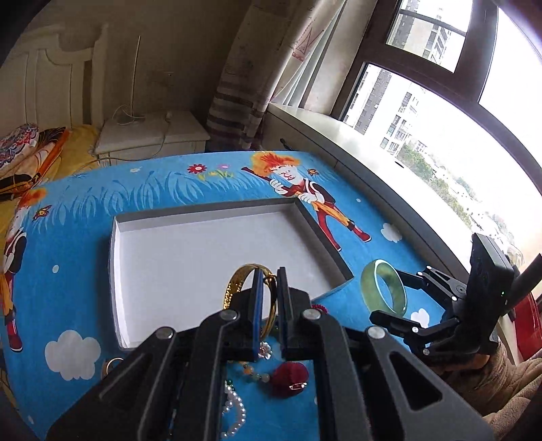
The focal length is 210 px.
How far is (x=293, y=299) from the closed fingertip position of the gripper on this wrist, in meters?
0.043

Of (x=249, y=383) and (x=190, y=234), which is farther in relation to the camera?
(x=190, y=234)

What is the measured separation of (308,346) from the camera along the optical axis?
6.5 centimetres

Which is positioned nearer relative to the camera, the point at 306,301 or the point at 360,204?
the point at 306,301

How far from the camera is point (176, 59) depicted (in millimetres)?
764

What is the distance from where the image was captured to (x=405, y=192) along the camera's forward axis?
48.7 cm

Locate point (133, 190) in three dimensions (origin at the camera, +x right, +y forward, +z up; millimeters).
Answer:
(-230, 295, 55)

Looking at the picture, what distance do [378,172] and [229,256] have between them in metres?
0.471

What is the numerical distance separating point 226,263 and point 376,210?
1.343ft

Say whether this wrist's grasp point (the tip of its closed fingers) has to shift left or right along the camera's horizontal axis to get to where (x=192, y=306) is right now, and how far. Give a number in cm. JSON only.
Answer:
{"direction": "left", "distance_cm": 8.5}

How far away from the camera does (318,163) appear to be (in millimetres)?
587

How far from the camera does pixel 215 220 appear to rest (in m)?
0.302

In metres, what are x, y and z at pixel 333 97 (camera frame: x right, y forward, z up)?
(0.324, 0.904, 0.650)

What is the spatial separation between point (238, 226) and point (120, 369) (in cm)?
27.2

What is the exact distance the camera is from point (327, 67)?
2.446 feet

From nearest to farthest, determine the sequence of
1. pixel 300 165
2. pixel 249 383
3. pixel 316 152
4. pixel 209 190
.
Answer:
pixel 249 383, pixel 209 190, pixel 300 165, pixel 316 152

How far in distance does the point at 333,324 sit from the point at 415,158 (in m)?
0.958

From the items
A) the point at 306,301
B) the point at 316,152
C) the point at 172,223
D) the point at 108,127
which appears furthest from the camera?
the point at 108,127

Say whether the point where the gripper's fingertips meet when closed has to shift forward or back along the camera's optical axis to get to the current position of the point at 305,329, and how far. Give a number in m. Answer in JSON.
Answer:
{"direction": "back", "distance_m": 0.058}

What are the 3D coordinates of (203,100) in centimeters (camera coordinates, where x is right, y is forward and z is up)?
(-40.0, 104.0, 73.0)

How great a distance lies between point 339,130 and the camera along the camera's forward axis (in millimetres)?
754

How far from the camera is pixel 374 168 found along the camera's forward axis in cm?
52.9

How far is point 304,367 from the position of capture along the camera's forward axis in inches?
6.79

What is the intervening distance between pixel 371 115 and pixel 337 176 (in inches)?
22.84

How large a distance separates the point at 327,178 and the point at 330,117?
0.615 metres

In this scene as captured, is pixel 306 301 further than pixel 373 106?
No

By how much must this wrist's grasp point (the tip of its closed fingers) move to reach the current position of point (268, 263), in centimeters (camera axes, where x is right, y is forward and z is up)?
(-0.3, 14.7, -1.8)
